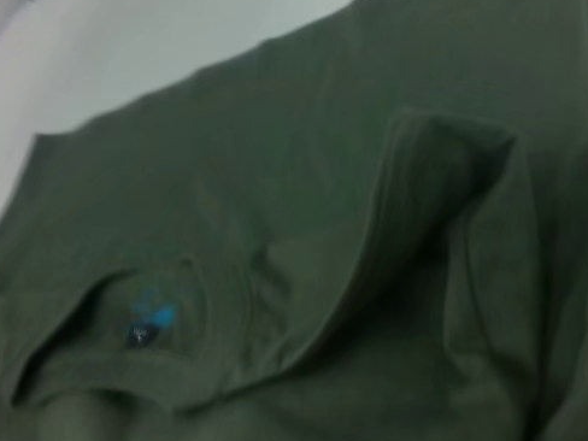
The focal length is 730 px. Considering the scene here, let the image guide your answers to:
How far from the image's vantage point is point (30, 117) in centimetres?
78.3

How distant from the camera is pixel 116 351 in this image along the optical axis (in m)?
0.43

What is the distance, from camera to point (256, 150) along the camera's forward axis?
0.48m

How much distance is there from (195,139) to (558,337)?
0.33m

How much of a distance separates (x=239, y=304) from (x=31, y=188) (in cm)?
33.6

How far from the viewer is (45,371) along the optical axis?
1.488ft

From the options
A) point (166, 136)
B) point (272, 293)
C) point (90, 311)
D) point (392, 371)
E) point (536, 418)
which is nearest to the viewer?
point (536, 418)

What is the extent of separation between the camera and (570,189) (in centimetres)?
31.9

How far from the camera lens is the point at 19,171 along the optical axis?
695mm

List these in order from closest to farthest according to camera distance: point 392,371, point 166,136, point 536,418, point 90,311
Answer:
point 536,418, point 392,371, point 90,311, point 166,136

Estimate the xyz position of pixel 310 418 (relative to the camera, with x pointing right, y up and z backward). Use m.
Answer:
(0.007, -0.086, -0.316)

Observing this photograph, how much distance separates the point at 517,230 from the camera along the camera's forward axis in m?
0.32

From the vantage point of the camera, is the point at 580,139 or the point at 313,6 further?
the point at 313,6

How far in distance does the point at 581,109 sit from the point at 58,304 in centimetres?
34.8

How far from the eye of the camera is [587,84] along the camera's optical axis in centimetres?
35.4

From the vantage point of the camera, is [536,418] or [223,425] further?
[223,425]

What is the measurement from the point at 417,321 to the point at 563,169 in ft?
0.31

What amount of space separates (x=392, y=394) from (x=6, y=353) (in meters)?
0.30

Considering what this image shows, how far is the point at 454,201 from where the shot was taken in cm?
31.4

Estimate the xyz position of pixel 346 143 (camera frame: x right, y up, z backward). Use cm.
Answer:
(3.1, 4.5, -43.3)

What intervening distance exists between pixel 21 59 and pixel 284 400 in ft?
2.50

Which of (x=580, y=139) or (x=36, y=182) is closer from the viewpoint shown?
(x=580, y=139)

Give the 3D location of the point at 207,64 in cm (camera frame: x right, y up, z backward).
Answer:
(-7.3, 13.2, -61.7)
